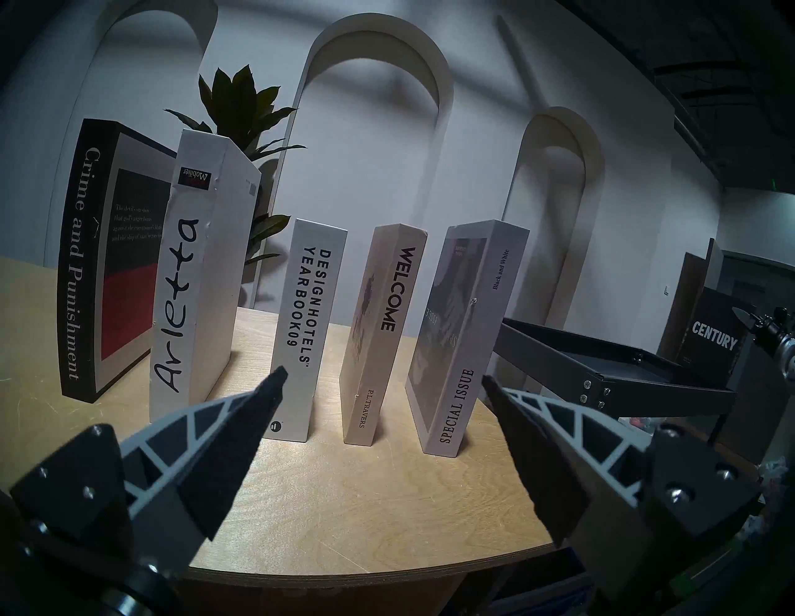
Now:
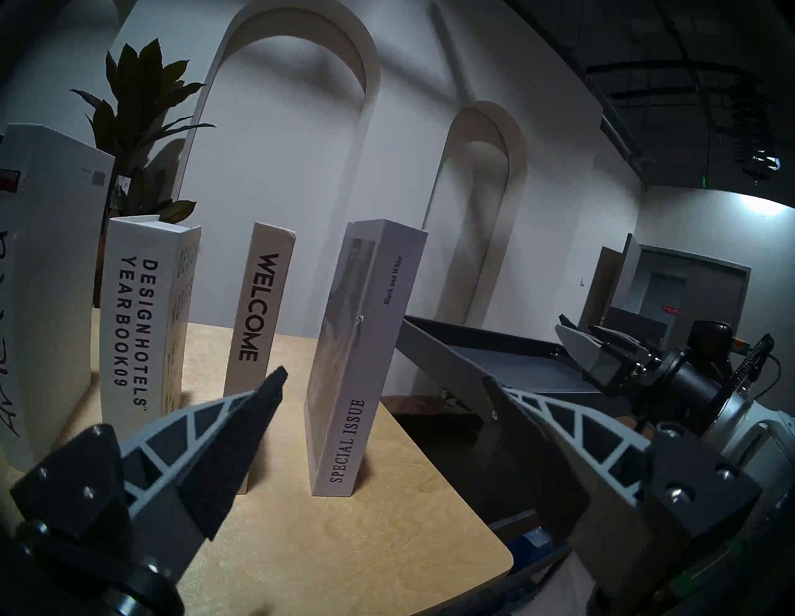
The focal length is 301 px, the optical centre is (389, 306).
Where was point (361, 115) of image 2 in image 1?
[435, 129]
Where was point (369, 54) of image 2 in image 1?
[441, 70]
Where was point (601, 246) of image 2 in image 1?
[684, 252]
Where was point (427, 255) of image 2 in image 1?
hidden
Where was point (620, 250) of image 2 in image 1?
[703, 256]
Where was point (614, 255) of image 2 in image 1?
[698, 262]
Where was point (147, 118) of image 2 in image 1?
[244, 140]
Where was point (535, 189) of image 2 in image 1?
[614, 192]
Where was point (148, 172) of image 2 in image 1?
hidden
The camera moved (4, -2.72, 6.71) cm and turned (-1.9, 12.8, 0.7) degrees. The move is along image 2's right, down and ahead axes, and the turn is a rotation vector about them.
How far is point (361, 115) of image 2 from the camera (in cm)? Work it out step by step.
Same point in image 1: (435, 129)
Lens distortion: too large to triangulate
Depth ≈ 164.4 cm
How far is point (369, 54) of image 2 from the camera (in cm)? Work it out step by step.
Same point in image 1: (441, 70)
Lens distortion: too large to triangulate
Depth ≈ 148.4 cm
